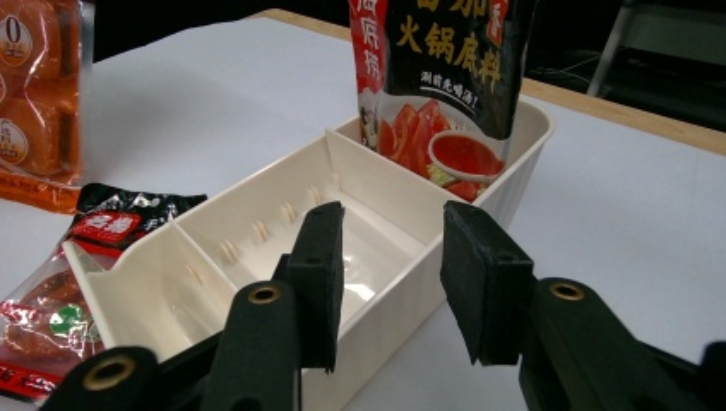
How much farther from the viewer is the point at (541, 71) than the point at (19, 125)? Roughly is fine. Answer in a sentence.
Taking the point at (19, 125) as the reference, the point at (541, 71) is farther away by 1464mm.
what is distance of the point at (53, 148) to the camera
Roughly is fine. Answer in a sentence.
The point at (53, 148) lies at roughly 314mm from the camera.
Please tell me the depth of the point at (321, 103) as seen from the camera. Roughly is fine. Answer in a sentence.
The range from the camera to the point at (321, 103) is 415mm.
Is the point at (708, 309) more in the foreground than the point at (552, 95)?
yes
Give me the range from the camera to the point at (444, 324). Roughly is fine. Answer in a sentence.
The point at (444, 324) is at a depth of 223mm.
